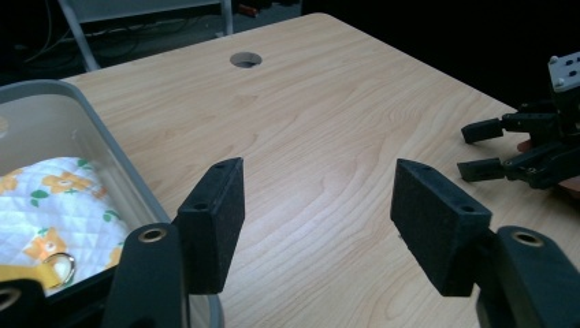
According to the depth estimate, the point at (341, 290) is 0.233 metres from the camera.
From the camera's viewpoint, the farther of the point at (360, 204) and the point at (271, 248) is the point at (360, 204).
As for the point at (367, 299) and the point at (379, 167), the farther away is the point at (379, 167).
